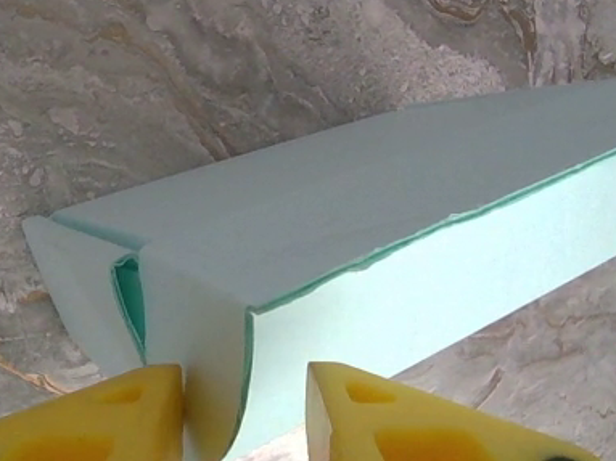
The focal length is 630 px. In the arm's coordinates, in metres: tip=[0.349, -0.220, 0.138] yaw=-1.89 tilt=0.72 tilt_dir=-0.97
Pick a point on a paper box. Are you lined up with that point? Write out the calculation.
Paper box: at (388, 195)
Spot straight below the gripper: (243, 400)
Offset right in the picture ≈ 0.036 m
Offset up in the picture ≈ 0.032 m
Picture right, in the arm's axes = (cos(yaw), sin(yaw)) = (cos(-1.89), sin(-1.89)) = (-0.314, -0.949)
Picture up, in the arm's axes = (-sin(yaw), cos(yaw)) = (0.949, -0.314)
Move = offset right · picture right + offset up · picture up = 0.036 · (-0.314, -0.949) + 0.032 · (0.949, -0.314) = (0.019, -0.044) m
New position = tip + move = (0.349, -0.220) + (0.019, -0.044) = (0.368, -0.264) m
Distance to move = √(0.019² + (-0.044)²) = 0.048 m
Lined up (within 0.02 m)? 0.048 ≥ 0.02, so no
